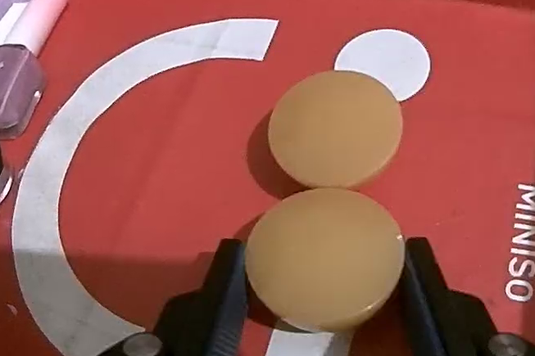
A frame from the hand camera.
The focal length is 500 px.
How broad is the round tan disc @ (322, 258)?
roughly 4 centimeters
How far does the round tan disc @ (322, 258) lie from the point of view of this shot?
roughly 12 centimeters
